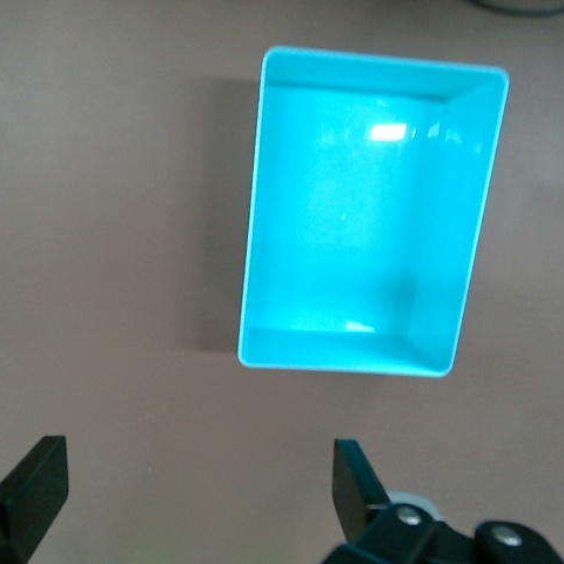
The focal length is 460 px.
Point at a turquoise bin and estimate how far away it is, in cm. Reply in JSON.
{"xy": [376, 146], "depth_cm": 54.4}
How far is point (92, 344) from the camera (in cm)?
59.0
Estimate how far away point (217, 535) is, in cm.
66.4
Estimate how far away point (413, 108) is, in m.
0.536
